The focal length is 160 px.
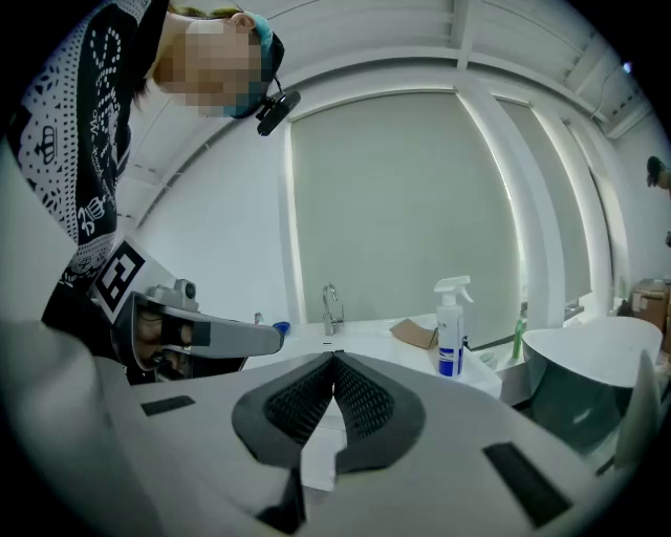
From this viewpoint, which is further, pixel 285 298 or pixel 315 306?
pixel 315 306

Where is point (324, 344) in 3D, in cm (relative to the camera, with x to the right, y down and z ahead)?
(-5.5, 33.3, 70.0)

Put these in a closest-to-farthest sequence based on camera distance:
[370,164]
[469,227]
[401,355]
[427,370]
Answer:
[427,370] → [401,355] → [469,227] → [370,164]

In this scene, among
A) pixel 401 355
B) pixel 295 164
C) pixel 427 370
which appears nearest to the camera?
pixel 427 370

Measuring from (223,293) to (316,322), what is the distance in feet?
2.330

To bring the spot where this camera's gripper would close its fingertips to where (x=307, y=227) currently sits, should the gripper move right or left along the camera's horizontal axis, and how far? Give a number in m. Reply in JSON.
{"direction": "left", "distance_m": 0.192}

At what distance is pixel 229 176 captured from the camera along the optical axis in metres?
1.054

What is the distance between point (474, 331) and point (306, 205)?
144.0cm

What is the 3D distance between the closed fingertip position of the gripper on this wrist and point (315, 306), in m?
0.954

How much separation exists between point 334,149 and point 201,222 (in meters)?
1.290

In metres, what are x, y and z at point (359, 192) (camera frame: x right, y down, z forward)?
(0.154, -0.545, 0.977)

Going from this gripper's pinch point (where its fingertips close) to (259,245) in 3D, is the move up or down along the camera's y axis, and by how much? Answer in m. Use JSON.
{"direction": "up", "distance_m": 0.229}

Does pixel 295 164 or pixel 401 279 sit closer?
pixel 401 279

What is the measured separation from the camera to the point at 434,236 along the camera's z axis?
86.6 cm

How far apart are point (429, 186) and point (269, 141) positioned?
1.243m

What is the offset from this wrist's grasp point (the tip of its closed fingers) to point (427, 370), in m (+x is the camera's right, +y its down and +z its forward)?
(0.258, 0.215, 0.251)

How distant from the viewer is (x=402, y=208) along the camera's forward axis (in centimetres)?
91.3

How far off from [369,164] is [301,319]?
1175 mm

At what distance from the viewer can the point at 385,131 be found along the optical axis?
0.932 m

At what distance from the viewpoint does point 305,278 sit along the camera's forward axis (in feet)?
3.466

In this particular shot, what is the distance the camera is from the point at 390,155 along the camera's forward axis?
36.44 inches

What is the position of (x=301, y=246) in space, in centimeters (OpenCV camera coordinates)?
(-24.2, -18.6, 107.0)

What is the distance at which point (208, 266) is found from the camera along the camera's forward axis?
1057 millimetres

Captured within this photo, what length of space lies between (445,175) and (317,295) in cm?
120.1

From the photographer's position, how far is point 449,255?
84.4 centimetres

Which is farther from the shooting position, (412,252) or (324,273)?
(324,273)

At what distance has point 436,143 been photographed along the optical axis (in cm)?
84.1
